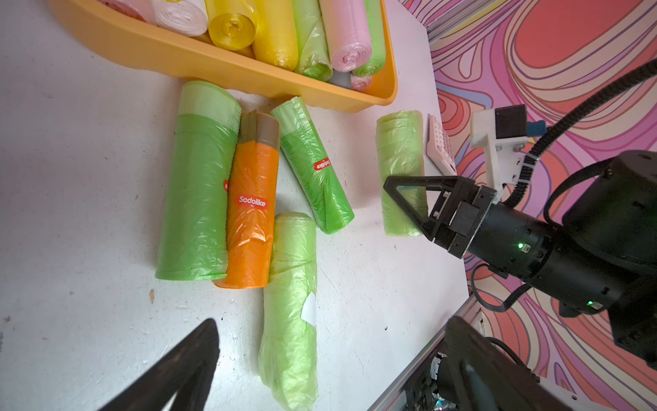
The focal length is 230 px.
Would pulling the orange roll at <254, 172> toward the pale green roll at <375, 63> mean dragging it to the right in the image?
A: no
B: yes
B
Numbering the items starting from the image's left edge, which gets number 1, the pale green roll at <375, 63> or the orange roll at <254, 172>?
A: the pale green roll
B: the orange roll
B
